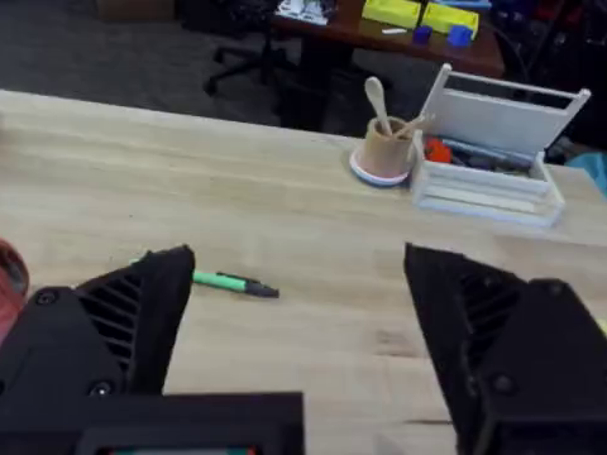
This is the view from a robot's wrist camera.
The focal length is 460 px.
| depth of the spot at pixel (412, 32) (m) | 1.354 |
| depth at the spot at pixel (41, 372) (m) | 0.111 |
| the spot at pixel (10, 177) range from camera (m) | 0.503 |
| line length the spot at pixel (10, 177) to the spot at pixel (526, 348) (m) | 0.547 |
